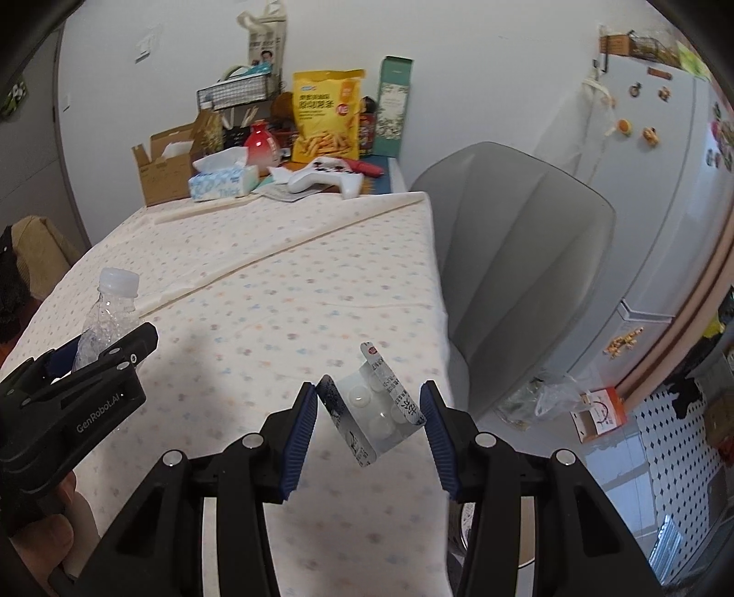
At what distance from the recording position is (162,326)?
0.263m

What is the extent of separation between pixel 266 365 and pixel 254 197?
401 millimetres

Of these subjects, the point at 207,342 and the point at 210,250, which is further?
the point at 210,250

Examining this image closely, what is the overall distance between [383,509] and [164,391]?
21.7 cm

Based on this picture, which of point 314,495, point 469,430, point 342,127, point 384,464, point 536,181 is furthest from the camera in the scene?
point 342,127

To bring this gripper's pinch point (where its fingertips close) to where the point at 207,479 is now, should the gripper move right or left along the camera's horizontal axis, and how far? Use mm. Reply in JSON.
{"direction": "left", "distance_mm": 46}

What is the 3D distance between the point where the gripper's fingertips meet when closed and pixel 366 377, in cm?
0.8

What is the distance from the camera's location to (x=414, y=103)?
0.732 meters

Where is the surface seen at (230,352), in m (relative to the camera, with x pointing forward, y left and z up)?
(0.251, 0.132, -0.036)

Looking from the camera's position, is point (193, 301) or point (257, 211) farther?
point (257, 211)

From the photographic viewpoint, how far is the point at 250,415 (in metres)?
0.208

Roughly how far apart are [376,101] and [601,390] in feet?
4.859

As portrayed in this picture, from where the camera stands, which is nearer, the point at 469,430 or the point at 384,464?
the point at 469,430

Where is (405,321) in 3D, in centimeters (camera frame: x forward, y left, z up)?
(29.6, -4.1, -0.7)

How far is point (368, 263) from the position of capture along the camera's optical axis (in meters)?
0.366

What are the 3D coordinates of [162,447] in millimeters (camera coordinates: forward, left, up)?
(172, 172, -111)

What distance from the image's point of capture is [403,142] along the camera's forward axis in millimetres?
834

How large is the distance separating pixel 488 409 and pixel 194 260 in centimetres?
57.5

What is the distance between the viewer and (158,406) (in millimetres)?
198

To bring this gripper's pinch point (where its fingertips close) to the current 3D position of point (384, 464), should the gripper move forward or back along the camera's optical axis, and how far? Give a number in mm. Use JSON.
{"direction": "forward", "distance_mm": 60}

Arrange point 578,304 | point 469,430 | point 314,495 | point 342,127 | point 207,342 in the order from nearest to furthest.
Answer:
point 469,430 → point 314,495 → point 207,342 → point 578,304 → point 342,127

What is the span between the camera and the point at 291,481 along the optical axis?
0.228 ft

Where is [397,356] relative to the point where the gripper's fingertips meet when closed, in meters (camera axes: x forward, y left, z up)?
(0.134, -0.027, -0.002)

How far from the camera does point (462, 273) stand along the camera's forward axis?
0.613 m

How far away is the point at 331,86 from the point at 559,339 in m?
0.774

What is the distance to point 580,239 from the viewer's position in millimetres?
349

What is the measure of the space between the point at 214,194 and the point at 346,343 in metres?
0.463
